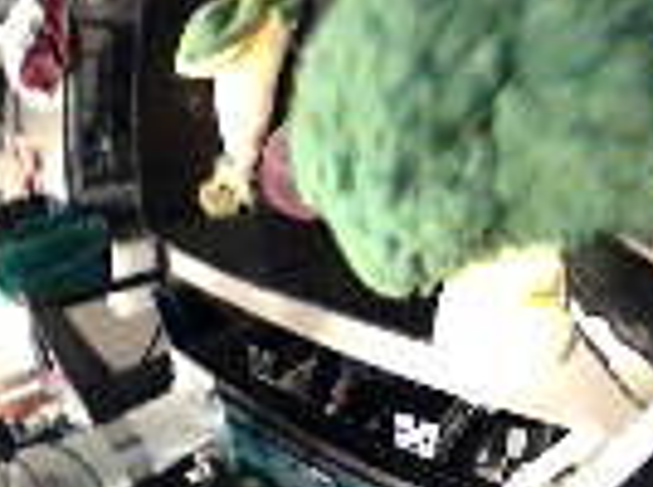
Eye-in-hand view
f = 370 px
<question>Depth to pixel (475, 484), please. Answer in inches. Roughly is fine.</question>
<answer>That's 13 inches.</answer>
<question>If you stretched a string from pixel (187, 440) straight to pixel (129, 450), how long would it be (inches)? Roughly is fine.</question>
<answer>It comes to 4 inches.</answer>
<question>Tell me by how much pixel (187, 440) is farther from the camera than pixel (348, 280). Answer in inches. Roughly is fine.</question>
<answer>Pixel (187, 440) is farther by 10 inches.</answer>
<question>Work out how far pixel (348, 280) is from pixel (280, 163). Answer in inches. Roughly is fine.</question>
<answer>Estimated: 4 inches.</answer>
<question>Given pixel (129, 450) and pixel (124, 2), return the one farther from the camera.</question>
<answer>Pixel (124, 2) is the more distant one.</answer>
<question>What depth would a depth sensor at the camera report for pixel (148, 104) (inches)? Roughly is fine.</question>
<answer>14 inches, roughly.</answer>
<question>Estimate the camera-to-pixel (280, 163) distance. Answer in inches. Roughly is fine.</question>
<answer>The depth is 11 inches.</answer>
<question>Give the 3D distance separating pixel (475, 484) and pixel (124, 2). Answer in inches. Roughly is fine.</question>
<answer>Just about 130 inches.</answer>
